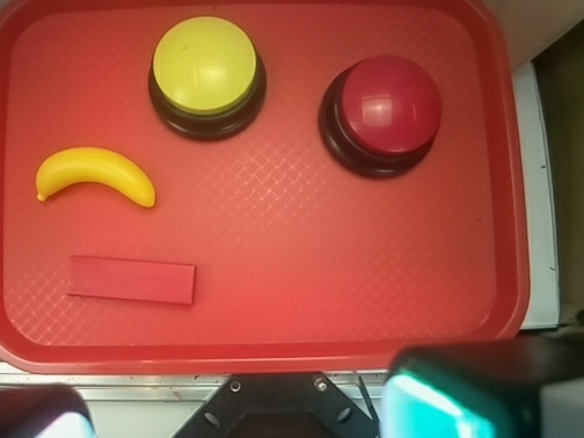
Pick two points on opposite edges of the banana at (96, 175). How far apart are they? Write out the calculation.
True size ≈ 8.1 cm
Endpoints: (37, 172), (150, 179)
Size in the image = √((150 − 37)² + (179 − 172)²) = 113 px
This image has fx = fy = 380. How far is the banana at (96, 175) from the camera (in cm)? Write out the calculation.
Distance from the camera = focal length × true size ÷ size in the image = 380 × 8.1 ÷ 113 = 27.2 cm
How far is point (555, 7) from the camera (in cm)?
23.0
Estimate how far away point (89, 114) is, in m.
0.280
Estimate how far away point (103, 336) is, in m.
0.272
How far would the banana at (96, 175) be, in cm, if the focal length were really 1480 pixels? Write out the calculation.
Distance from the camera = focal length × true size ÷ size in the image = 1480 × 8.1 ÷ 113 = 106.1 cm
